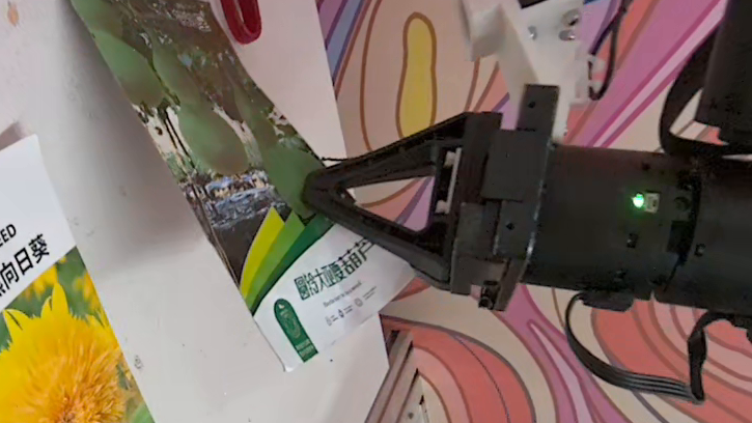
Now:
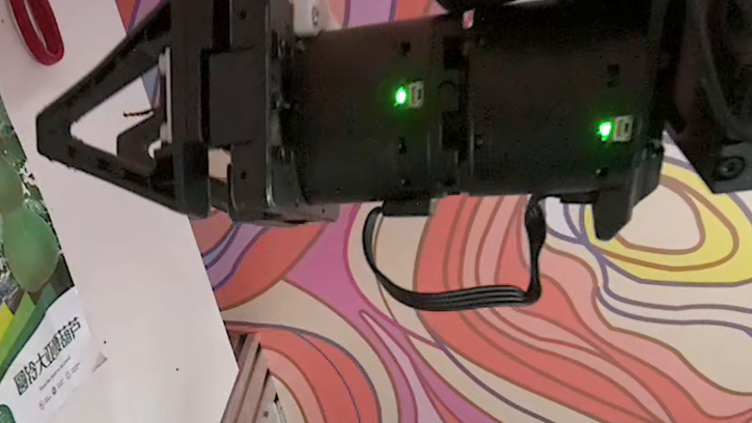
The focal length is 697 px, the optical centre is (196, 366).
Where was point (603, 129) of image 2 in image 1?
moved
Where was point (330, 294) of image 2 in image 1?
hidden
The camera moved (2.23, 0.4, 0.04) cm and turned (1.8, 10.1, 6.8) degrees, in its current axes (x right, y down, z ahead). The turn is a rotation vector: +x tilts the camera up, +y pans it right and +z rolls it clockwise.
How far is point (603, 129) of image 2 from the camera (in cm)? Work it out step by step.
In image 1: it moved, so can't triangulate
Depth ≈ 21.2 cm
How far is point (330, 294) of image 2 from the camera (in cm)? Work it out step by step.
In image 1: hidden, so can't triangulate
Depth ≈ 65.8 cm
